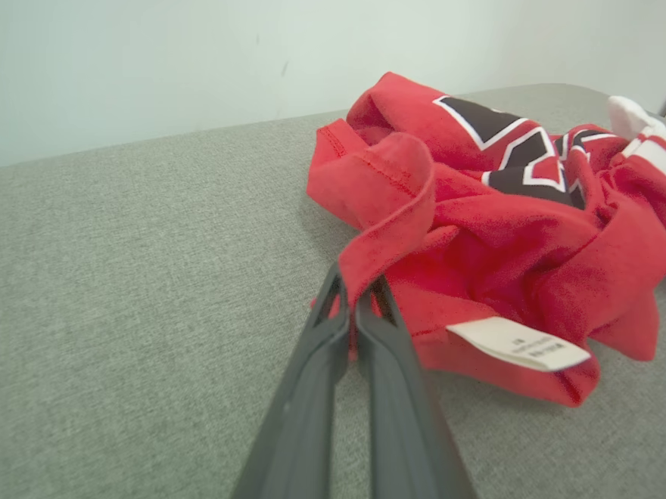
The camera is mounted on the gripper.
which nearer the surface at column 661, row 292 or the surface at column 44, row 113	The surface at column 661, row 292
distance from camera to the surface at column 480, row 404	0.14 metres
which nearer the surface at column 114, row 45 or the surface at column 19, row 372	The surface at column 19, row 372
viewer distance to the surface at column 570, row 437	0.14 metres
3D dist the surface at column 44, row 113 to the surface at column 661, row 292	0.53 metres
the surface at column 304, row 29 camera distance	0.44 metres
